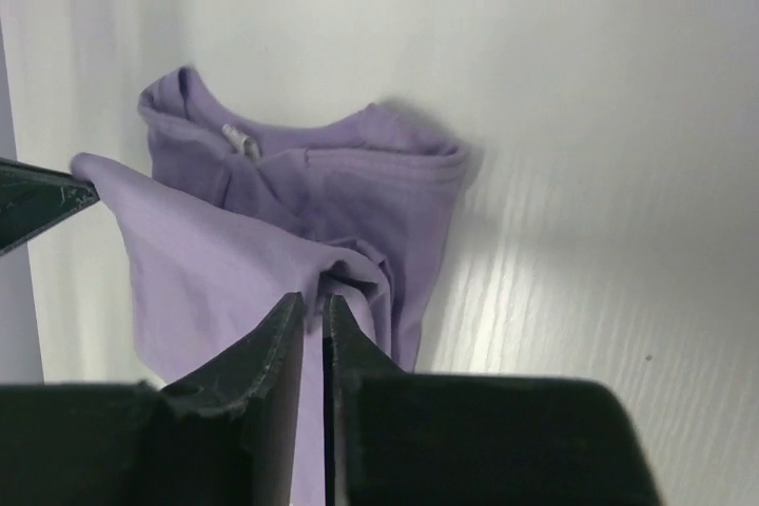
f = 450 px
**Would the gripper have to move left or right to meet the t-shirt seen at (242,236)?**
left

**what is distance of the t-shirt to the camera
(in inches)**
8.7in

